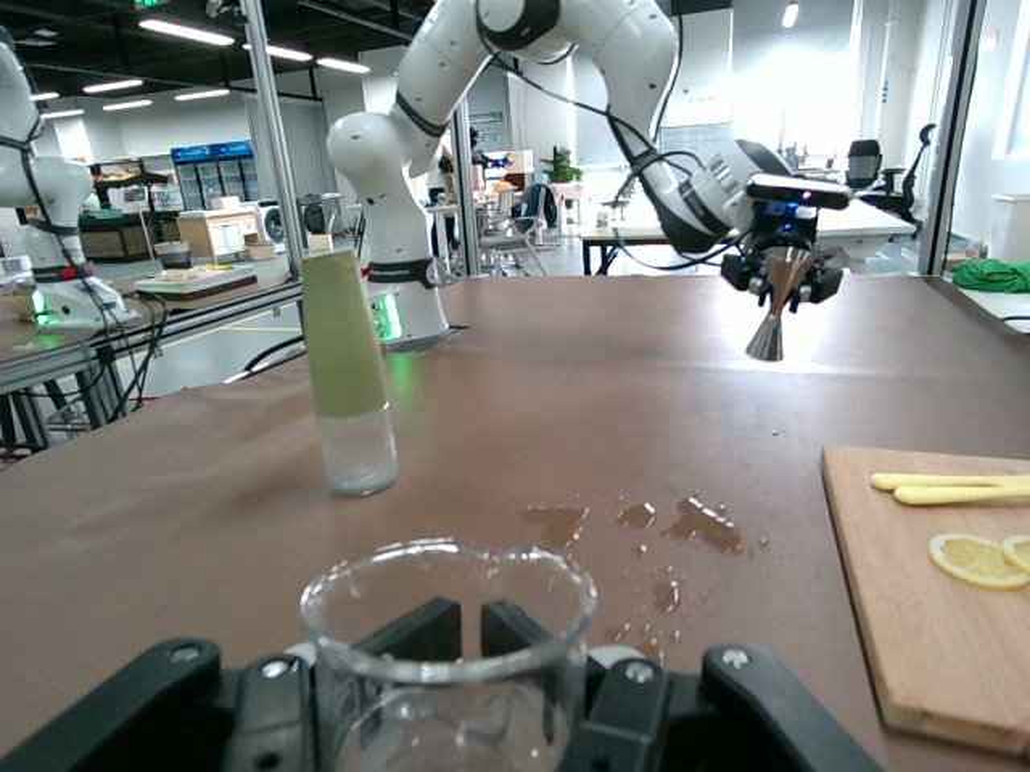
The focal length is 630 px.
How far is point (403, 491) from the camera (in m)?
0.62
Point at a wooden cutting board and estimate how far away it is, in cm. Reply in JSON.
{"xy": [945, 639], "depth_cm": 36.5}
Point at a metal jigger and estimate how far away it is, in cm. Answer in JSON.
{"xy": [789, 264], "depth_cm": 73.2}
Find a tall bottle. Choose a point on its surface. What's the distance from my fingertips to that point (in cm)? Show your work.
Where the fingertips would meet: at (478, 615), depth ≈ 16.4 cm
Tall bottle: at (345, 361), depth ≈ 57.7 cm
Ahead = object depth - fingertip depth = 57.7 - 16.4 = 41.3 cm
Right of the fingertips ≈ -15.1 cm
Down from the fingertips ≈ -8.6 cm
Straight-line distance = √(ahead² + right² + down²) = √(41.3² + (-15.1)² + (-8.6)²) = 44.8 cm
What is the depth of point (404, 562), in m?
0.16
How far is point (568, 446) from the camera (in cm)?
69.5
